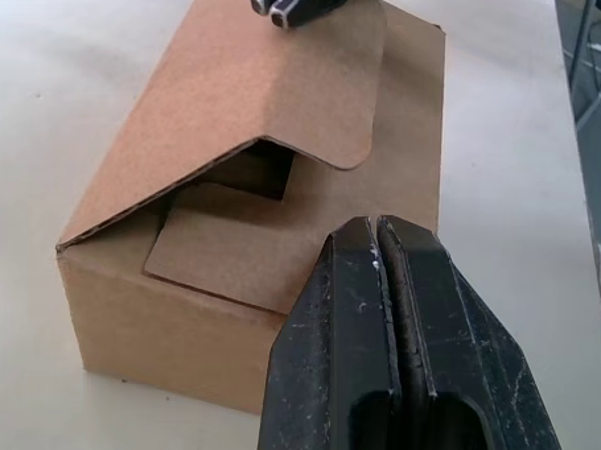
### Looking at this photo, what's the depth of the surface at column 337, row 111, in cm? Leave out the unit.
10.3

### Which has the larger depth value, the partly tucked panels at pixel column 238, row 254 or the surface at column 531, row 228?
surface at column 531, row 228

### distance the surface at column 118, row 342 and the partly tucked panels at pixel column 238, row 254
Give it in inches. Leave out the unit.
1.6

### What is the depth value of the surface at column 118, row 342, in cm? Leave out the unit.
11.4

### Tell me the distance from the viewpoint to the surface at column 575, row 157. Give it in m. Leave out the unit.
0.243

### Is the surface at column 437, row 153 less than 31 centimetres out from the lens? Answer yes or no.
yes

